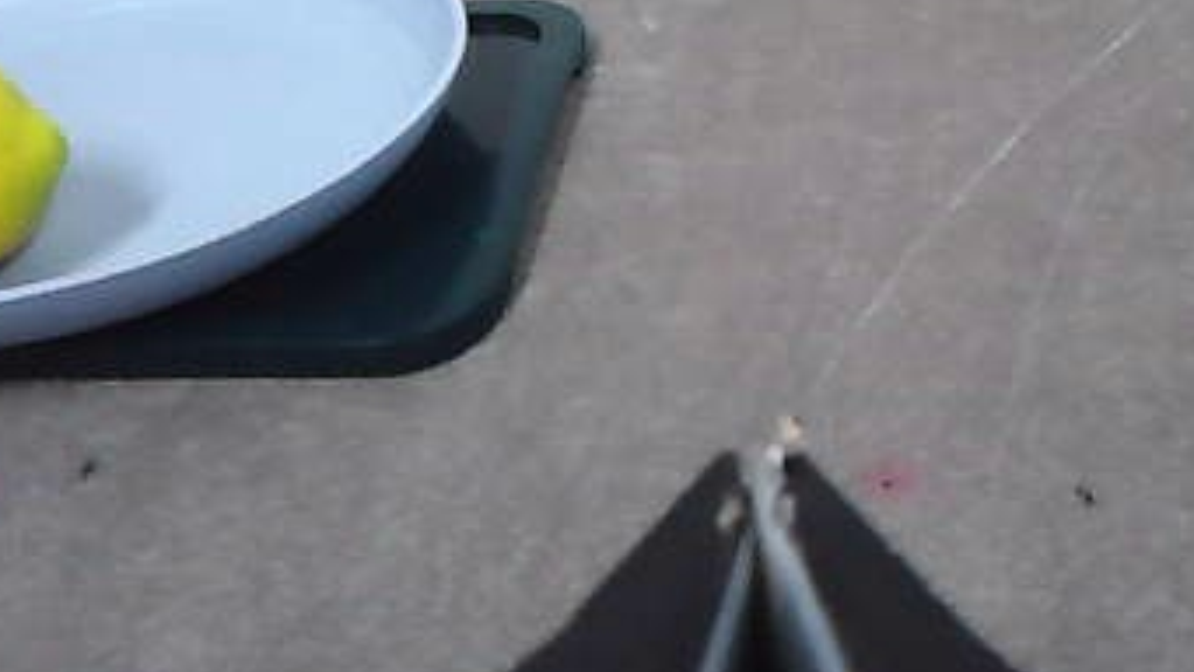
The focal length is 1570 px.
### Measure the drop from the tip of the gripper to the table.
12.1 cm.

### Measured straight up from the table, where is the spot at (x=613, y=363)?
0.0 cm.

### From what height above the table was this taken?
21.4 cm.

